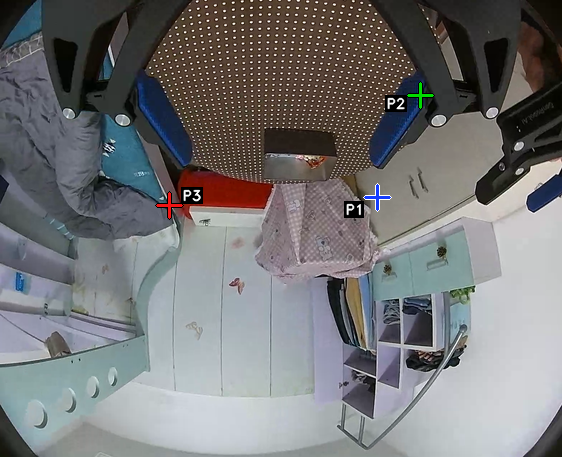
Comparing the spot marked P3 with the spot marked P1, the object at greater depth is the spot marked P3.
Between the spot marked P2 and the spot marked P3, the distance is 1.57 m.
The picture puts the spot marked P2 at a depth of 0.06 m.
